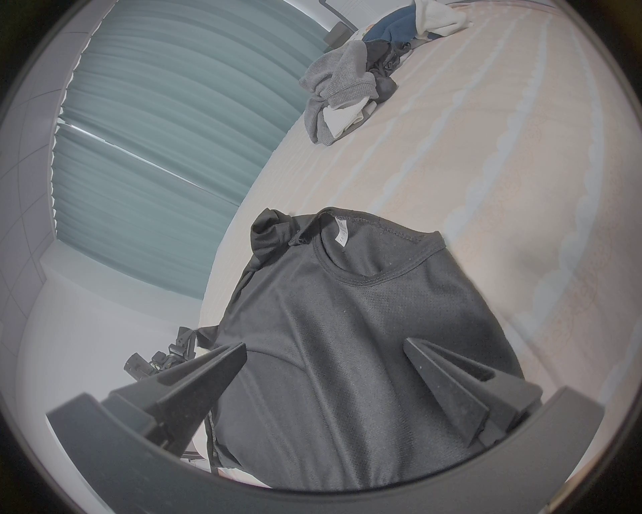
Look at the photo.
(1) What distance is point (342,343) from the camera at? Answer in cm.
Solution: Around 12.7cm
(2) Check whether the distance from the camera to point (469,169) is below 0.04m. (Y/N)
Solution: N
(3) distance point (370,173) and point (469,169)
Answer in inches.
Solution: Around 4.3in
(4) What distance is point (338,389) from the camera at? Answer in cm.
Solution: Around 10.7cm
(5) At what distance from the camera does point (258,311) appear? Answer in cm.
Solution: Around 26.7cm
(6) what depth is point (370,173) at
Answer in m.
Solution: Around 0.189m
